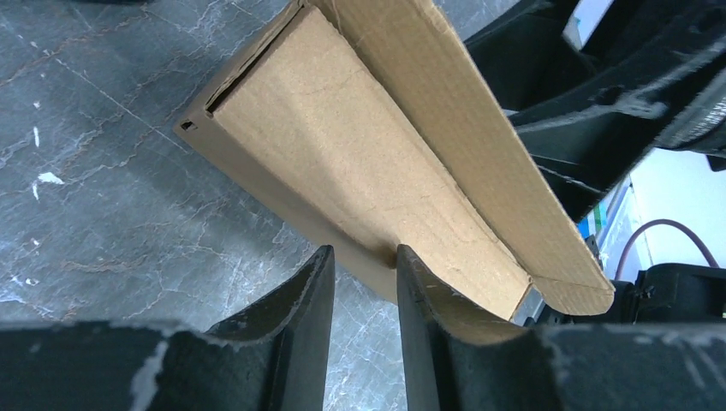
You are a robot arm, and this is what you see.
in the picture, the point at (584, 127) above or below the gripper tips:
above
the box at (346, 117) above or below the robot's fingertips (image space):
above
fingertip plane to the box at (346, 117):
23 mm
